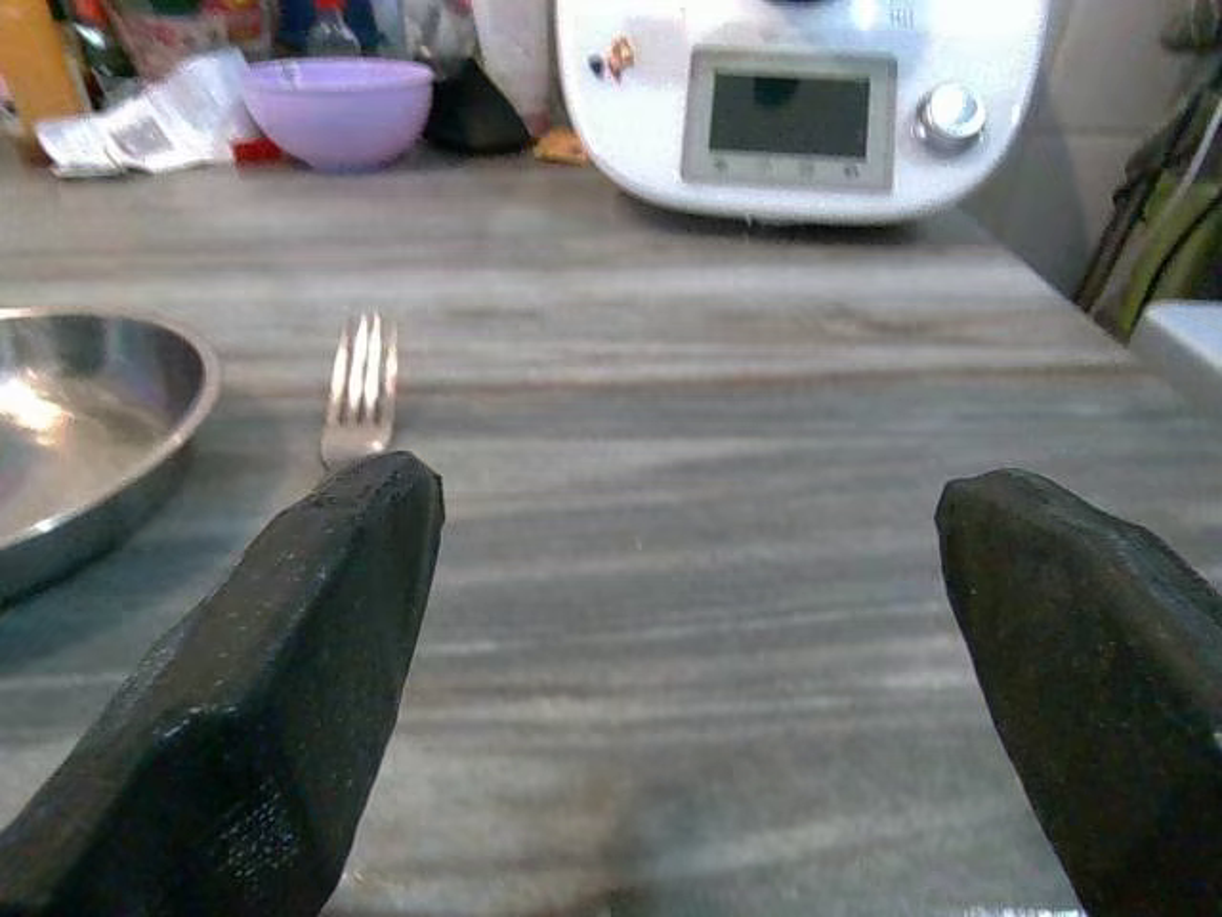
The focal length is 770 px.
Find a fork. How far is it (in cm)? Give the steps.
Location: (361, 383)
Endpoints: (329, 385), (396, 394)
Size in pixels = √((396 - 329)² + (394 - 385)²) = 68 px
Physical size ≈ 2.6 cm
Distance = focal length · physical size / size in pixels = 770 · 2.6 / 68 = 29.4 cm
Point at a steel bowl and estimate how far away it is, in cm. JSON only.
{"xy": [75, 432], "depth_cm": 24.8}
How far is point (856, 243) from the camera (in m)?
0.452
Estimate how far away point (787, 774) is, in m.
0.162
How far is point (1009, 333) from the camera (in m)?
0.353
